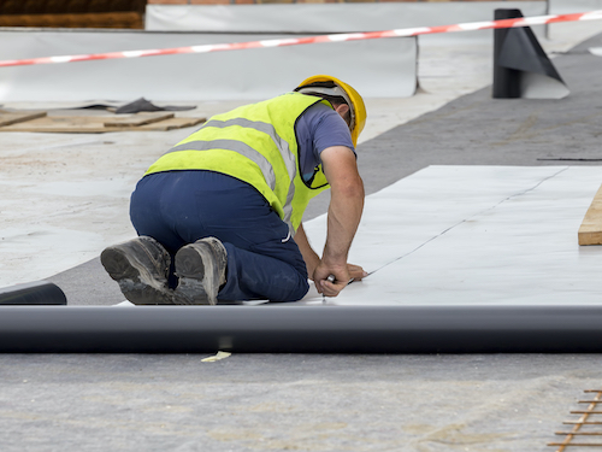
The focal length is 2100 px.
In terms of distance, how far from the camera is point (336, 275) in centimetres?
742

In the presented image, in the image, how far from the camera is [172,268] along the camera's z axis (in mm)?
7431

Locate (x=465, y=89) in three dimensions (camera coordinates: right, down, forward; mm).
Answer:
(1885, -1561, 24110)

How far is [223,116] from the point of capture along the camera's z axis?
301 inches

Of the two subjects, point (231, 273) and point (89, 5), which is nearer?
point (231, 273)

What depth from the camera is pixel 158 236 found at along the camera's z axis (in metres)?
7.26

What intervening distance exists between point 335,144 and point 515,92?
14.7 m

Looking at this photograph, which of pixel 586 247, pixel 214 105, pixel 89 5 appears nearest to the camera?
pixel 586 247

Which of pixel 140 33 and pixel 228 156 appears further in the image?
pixel 140 33

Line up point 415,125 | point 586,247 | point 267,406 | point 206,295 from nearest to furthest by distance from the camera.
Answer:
point 267,406
point 206,295
point 586,247
point 415,125

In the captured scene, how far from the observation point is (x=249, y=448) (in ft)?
15.7

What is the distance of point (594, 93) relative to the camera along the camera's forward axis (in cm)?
2182

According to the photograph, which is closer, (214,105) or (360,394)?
(360,394)

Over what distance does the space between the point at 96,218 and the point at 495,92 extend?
10.8 metres

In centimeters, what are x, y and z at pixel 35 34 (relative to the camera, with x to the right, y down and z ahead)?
(-314, -227, 2498)

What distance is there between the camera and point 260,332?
6128mm

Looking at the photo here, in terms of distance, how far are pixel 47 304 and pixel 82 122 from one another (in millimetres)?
12814

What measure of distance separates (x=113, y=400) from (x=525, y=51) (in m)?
16.2

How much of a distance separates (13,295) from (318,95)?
1.35 metres

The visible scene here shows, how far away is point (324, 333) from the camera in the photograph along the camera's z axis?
6.07m

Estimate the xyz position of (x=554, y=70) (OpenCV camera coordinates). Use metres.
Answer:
(2.58, -1.58, 21.41)

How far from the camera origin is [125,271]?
6824 millimetres

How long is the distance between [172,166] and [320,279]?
0.71 meters
